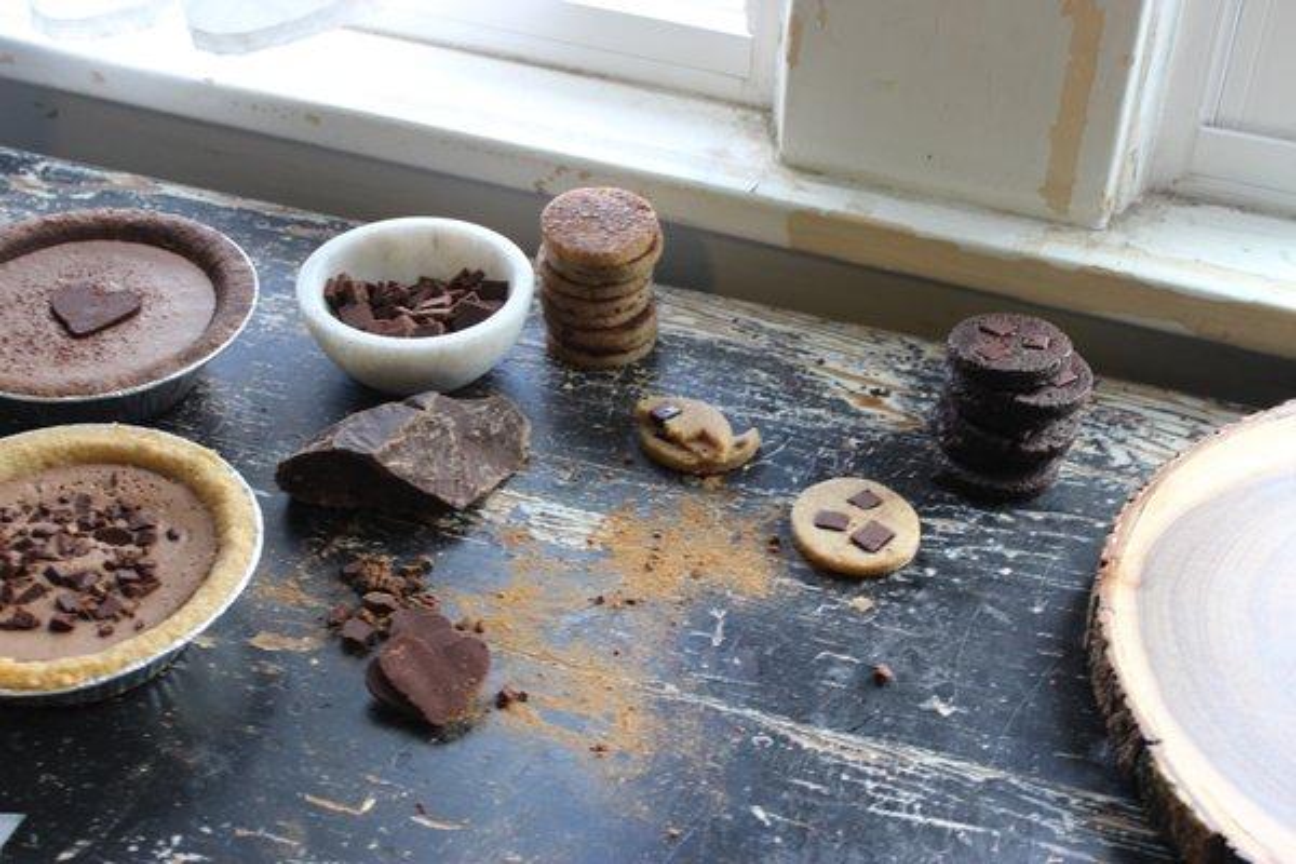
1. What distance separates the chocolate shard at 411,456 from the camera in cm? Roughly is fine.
138 cm.
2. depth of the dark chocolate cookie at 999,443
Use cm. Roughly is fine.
138 cm.
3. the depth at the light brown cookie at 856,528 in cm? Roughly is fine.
137 cm.
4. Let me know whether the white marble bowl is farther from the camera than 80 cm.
Yes.
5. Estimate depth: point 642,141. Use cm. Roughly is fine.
160 cm.
